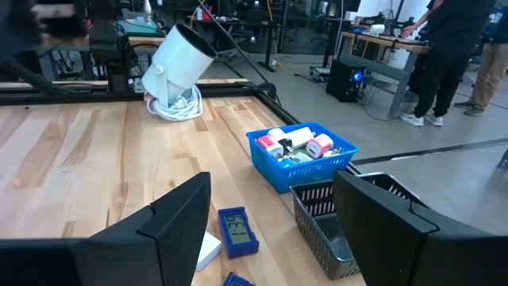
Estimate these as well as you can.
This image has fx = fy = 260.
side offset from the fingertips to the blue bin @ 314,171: Right: 80 mm
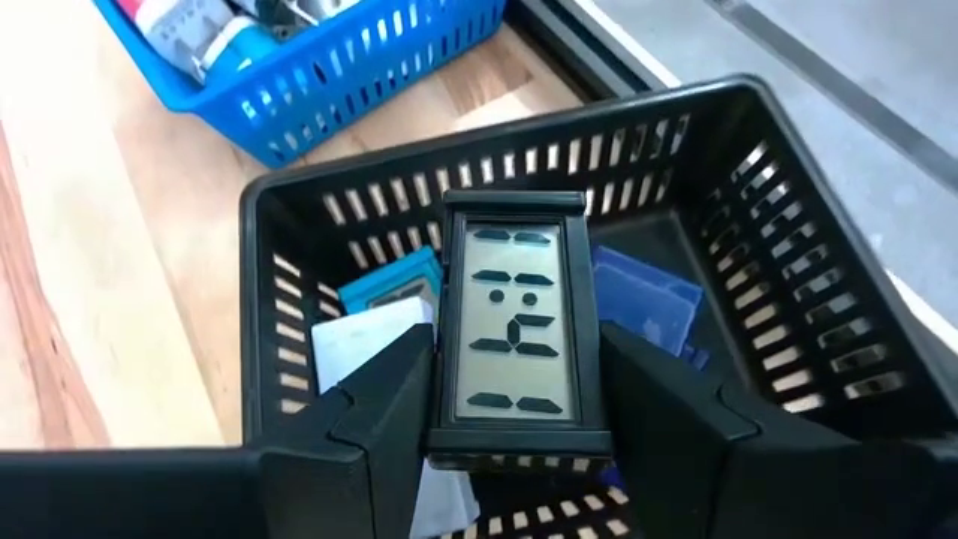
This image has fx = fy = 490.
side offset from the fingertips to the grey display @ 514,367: Left: 3 mm
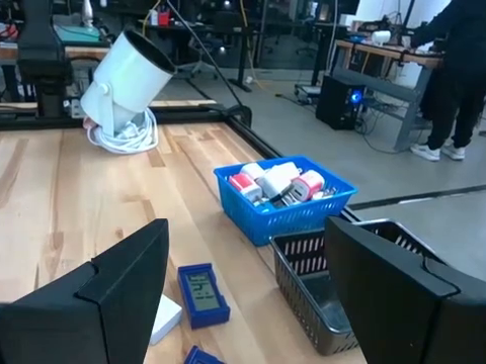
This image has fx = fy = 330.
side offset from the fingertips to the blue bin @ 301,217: Right: 80 mm
